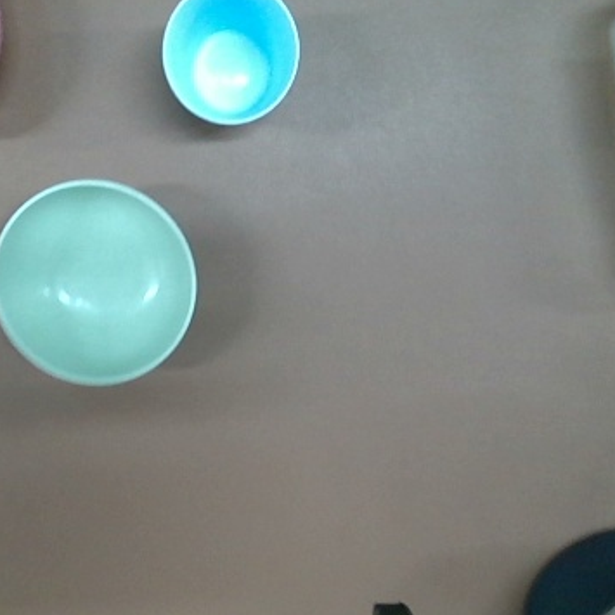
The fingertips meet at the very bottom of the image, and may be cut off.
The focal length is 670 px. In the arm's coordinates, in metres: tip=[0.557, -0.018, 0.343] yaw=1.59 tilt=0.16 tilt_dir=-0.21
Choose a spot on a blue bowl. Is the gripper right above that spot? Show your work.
Blue bowl: pixel (231, 37)
Spot straight below the gripper: (221, 321)
Offset right in the image ~ 0.009 m
Offset up in the image ~ 0.194 m
Image right, in the arm's axes = (cos(yaw), sin(yaw)) = (cos(1.59), sin(1.59)) = (-0.019, 1.000)
Image up, in the arm's axes = (-sin(yaw), cos(yaw)) = (-1.000, -0.019)
Move = offset right * image right + offset up * image up = 0.009 * (-0.019, 1.000) + 0.194 * (-1.000, -0.019) = (-0.194, 0.005) m
Target = tip + move = (0.557, -0.018) + (-0.194, 0.005) = (0.363, -0.013) m
Distance to move = sqrt((-0.194)**2 + 0.005**2) = 0.194 m
Lined up (within 0.02 m)? 0.194 >= 0.02, so no
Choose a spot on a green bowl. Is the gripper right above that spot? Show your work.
Green bowl: pixel (92, 267)
Spot straight below the gripper: (221, 321)
Offset right in the image ~ -0.091 m
Offset up in the image ~ 0.043 m
Image right, in the arm's axes = (cos(yaw), sin(yaw)) = (cos(1.59), sin(1.59)) = (-0.019, 1.000)
Image up, in the arm's axes = (-sin(yaw), cos(yaw)) = (-1.000, -0.019)
Move = offset right * image right + offset up * image up = -0.091 * (-0.019, 1.000) + 0.043 * (-1.000, -0.019) = (-0.041, -0.092) m
Target = tip + move = (0.557, -0.018) + (-0.041, -0.092) = (0.516, -0.110) m
Distance to move = sqrt((-0.041)**2 + (-0.092)**2) = 0.101 m
Lined up (within 0.02 m)? 0.101 >= 0.02, so no
